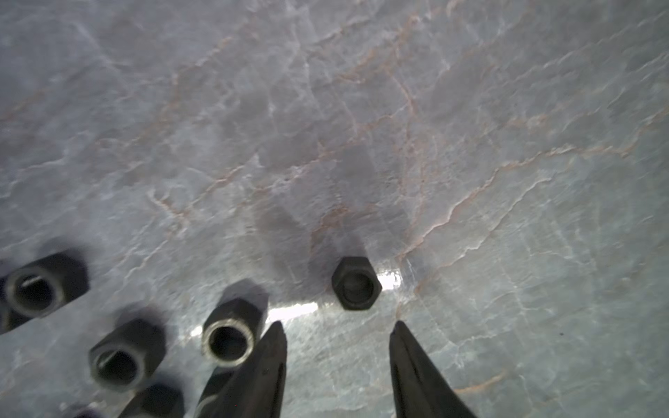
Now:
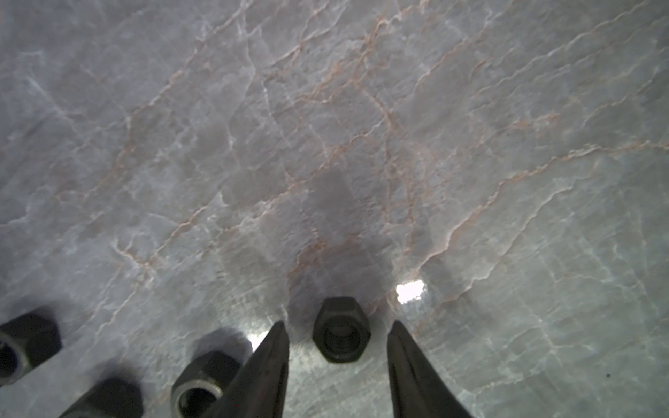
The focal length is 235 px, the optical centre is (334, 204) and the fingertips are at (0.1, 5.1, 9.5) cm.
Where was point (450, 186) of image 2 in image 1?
[455, 168]
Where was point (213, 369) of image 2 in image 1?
[241, 311]
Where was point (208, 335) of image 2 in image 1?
[234, 284]
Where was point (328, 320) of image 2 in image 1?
[348, 272]
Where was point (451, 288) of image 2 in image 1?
[448, 255]
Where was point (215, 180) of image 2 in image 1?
[253, 142]
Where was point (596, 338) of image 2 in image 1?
[555, 303]
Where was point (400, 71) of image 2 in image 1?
[425, 64]
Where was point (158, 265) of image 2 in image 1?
[192, 217]
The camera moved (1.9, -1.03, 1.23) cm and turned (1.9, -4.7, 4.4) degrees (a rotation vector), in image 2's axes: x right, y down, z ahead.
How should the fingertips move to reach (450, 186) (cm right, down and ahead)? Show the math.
In image 1: (455, 168)
Lens distortion: small
With the camera's turn undone = (455, 168) rotated by (-1.9, 4.7, -4.4) degrees = (477, 164)
Shift in x = 477 - 450 = 27 px
Pixels from centre = 477 - 334 = 143 px
Depth = (focal length × move right - pixels from centre × move ahead) / shift = (235 × 1.9 - 143 × 1.23) / 27 = (446.5 - 175.89) / 27 = 270.61 / 27 = 10.0 cm
Right of the camera = (x - centre x) × depth / focal length = (450 - 334) × 10.0 / 235 = 4.9 cm
Down from the camera = (y - centre y) × depth / focal length = (186 - 204) × 10.0 / 235 = -0.8 cm
Offset = (right, down, depth) - fingertips = (4.9, -0.8, 10.0) - (0.1, 5.1, 9.5) = (4.8, -5.9, 0.5) cm
Between the fingers? no
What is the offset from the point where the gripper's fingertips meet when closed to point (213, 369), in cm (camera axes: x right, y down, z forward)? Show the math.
In image 1: (241, 311)
Lens distortion: small
With the camera's turn undone = (241, 311) rotated by (-1.9, 4.7, -4.4) degrees = (270, 324)
Shift in x = 270 - 213 = 57 px
Pixels from centre = 270 - 334 = -64 px
Depth = (focal length × move right - pixels from centre × move ahead) / shift = (235 × 1.9 - (-64) × 1.23) / 57 = (446.5 - (-78.72)) / 57 = 525.22 / 57 = 9.2 cm
Right of the camera ≈ -4.8 cm
Down from the camera ≈ 6.1 cm
Offset = (right, down, depth) - fingertips = (-4.8, 6.1, 9.2) - (0.1, 5.1, 9.5) = (-4.9, 1.0, -0.3) cm
Between the fingers? maybe
